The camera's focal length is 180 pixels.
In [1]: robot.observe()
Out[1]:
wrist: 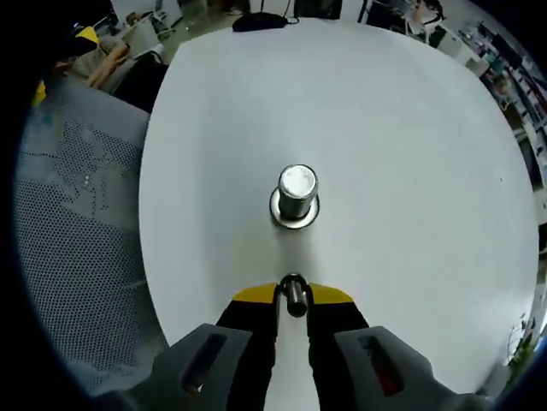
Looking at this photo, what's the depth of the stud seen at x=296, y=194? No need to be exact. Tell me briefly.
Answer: Somewhere near 8cm.
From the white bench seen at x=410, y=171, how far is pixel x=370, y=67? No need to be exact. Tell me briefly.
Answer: Around 18cm.
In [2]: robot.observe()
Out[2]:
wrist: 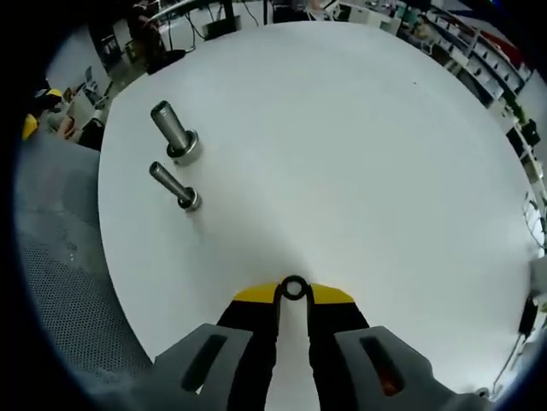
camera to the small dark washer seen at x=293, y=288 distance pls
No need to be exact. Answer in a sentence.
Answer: Its depth is about 12cm.
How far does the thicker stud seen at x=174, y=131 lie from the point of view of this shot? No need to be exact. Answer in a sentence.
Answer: I'd say 13cm.
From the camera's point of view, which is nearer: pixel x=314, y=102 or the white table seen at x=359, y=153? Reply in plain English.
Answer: The white table seen at x=359, y=153, by the look of it.
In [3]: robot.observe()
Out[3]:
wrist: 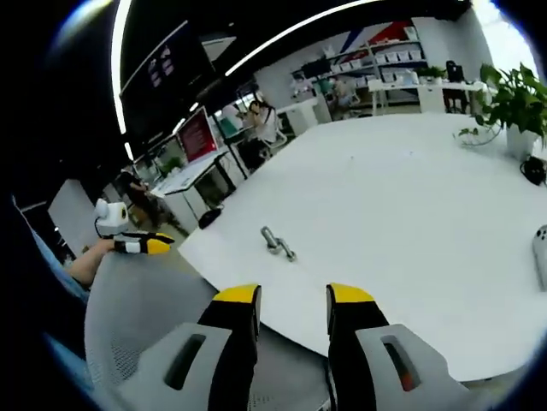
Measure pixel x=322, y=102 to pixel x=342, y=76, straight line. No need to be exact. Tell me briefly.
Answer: Straight line: 163cm.
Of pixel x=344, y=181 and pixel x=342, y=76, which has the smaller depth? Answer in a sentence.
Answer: Pixel x=344, y=181 is closest.
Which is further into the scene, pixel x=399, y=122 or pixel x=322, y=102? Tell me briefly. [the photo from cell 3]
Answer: Farther: pixel x=322, y=102
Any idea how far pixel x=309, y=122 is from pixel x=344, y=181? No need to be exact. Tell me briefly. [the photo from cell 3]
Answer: About 330cm.
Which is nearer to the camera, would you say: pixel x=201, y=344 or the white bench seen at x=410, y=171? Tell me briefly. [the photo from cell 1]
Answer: Going with pixel x=201, y=344.
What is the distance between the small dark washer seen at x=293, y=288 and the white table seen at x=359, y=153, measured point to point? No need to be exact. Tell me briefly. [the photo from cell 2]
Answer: About 14cm, straight-line.
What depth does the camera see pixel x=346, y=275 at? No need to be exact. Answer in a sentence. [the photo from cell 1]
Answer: Pixel x=346, y=275 sits about 14cm away.
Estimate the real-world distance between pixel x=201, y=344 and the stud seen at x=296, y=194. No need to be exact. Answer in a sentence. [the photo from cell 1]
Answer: I get 8cm.
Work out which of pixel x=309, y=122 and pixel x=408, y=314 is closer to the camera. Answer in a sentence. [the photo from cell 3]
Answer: Pixel x=408, y=314 is nearer the lens.
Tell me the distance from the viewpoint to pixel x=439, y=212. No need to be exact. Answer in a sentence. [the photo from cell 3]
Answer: The camera is 28cm from pixel x=439, y=212.
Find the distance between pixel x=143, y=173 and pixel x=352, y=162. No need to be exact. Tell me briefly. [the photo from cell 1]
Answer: Roughly 23cm.
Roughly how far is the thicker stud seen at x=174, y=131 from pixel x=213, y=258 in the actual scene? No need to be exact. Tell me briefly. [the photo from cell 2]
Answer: Best guess: 11cm.
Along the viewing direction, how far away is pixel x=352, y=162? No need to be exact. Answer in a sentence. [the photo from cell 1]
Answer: It's about 16cm away.
